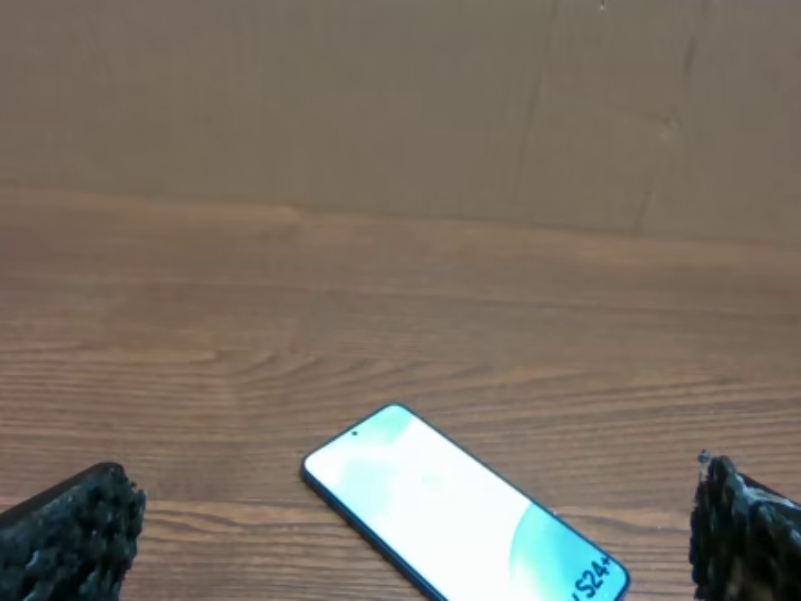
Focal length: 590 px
Query: Aligning with the phone. Lateral correction? Vertical correction?
[A] left 3.5 cm, down 16.2 cm [B] left 3.5 cm, up 16.2 cm [C] right 3.5 cm, up 16.2 cm [D] right 3.5 cm, down 16.2 cm
Result: D
Query: What distance along the pointing axis separates the jaws from the phone?
[A] 5.8 cm [B] 24.5 cm [C] 11.9 cm [D] 50.6 cm
Result: C
